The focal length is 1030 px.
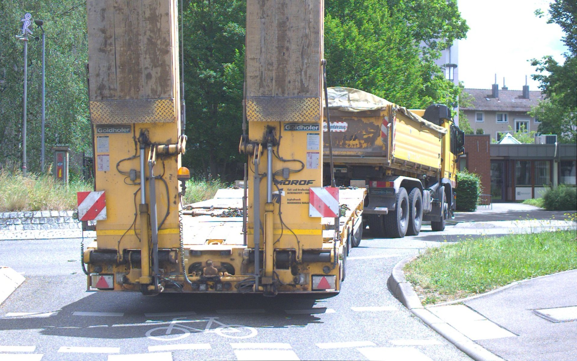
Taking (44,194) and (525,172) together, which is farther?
(525,172)

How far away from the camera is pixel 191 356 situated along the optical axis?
27.2 ft

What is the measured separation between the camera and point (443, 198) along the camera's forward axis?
25.4 metres

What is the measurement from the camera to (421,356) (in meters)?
8.44

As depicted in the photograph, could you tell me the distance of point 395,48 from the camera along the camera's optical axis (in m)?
39.6

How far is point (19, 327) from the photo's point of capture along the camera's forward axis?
9.63 meters

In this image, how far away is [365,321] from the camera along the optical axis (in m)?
10.2

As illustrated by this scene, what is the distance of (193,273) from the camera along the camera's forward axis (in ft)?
33.2

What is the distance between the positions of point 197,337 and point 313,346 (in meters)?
1.13

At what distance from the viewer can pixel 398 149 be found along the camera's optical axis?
804 inches

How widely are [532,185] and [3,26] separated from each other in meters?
29.7

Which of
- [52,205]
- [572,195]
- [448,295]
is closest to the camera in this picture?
[448,295]

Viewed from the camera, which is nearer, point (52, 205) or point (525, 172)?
point (52, 205)

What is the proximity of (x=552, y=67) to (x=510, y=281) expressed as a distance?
34185mm

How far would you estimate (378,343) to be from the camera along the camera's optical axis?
897 centimetres

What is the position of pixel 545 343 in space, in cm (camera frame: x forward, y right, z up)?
(867, 218, -139)

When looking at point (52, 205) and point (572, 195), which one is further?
point (572, 195)

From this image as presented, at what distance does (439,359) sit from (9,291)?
5536 millimetres

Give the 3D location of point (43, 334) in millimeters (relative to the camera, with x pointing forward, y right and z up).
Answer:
(9295, -2199, -1414)

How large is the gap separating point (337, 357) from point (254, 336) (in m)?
1.18

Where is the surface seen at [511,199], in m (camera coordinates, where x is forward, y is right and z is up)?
(58.79, 12.85, -1.25)

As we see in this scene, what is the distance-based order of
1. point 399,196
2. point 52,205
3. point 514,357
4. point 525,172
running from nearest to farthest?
point 514,357 < point 399,196 < point 52,205 < point 525,172

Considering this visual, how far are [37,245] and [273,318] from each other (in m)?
10.1
